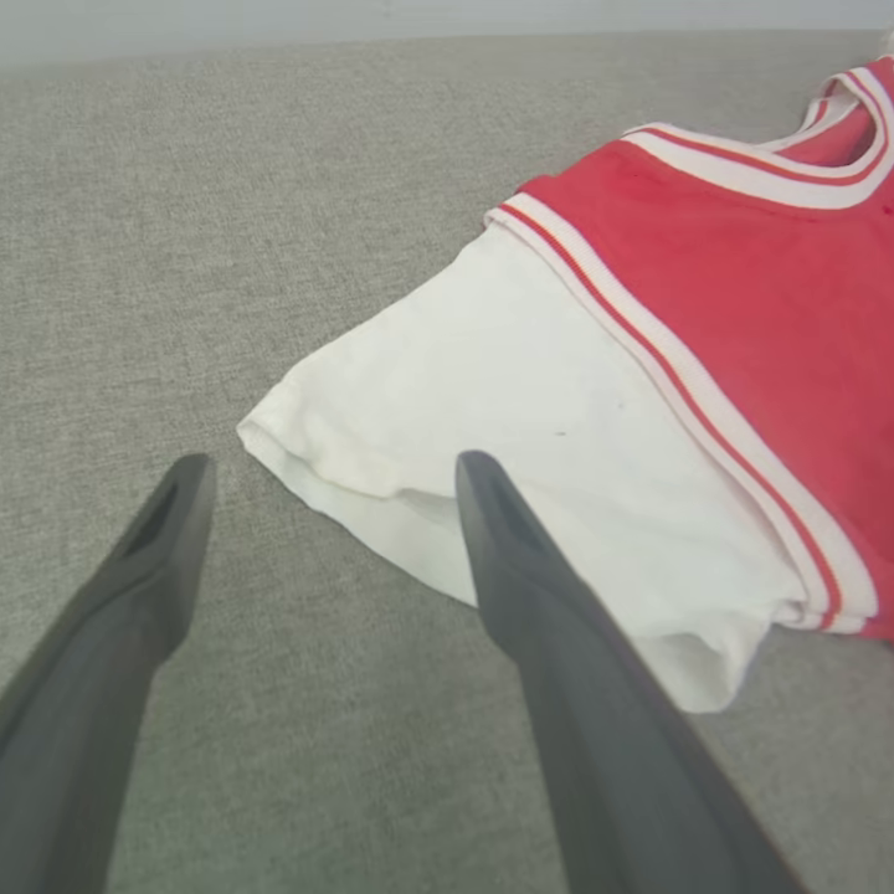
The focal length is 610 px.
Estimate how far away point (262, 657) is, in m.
0.139
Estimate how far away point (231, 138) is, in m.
0.237
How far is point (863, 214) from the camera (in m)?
0.231
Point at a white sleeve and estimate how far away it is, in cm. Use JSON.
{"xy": [487, 368], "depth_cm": 18.1}
